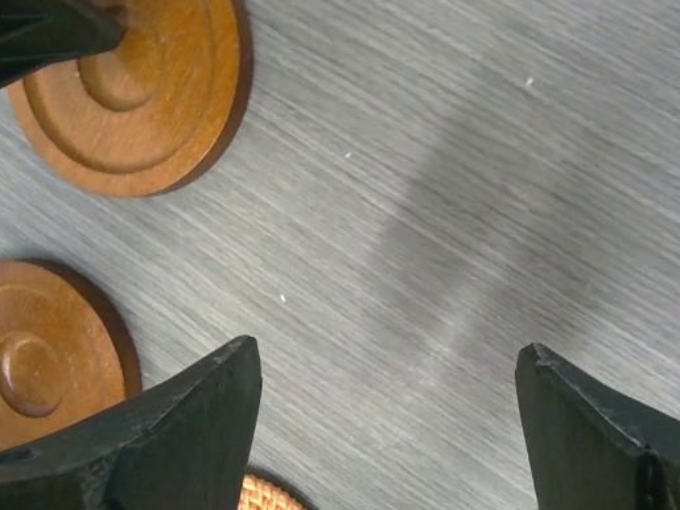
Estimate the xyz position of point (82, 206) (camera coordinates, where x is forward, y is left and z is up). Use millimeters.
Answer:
(264, 112, 21)

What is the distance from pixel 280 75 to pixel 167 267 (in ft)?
0.307

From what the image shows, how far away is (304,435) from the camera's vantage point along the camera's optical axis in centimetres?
23.9

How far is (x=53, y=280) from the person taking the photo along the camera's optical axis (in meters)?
0.261

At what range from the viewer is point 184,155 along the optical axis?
23.3 cm

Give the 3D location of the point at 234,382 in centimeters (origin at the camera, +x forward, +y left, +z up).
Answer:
(12.8, 2.3, -2.8)

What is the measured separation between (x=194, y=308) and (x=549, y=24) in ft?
0.580

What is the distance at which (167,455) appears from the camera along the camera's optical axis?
0.092 meters

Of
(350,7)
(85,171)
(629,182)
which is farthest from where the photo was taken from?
(85,171)

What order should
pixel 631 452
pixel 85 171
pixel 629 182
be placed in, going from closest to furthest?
pixel 631 452
pixel 629 182
pixel 85 171

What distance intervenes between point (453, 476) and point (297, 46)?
176mm

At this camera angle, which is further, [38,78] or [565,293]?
[38,78]

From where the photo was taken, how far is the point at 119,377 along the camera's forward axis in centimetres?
25.4

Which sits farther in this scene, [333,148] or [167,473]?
[333,148]

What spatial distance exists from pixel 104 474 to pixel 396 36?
18.0 cm

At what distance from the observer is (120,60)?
0.243m

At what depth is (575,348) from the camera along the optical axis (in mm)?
198

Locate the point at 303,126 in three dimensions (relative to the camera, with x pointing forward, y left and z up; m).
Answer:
(0.225, 0.013, 0.049)

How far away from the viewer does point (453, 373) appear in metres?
0.214

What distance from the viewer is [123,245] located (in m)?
0.259

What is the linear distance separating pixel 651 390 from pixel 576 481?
117 mm

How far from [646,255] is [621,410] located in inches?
4.55

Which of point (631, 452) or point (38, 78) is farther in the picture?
point (38, 78)
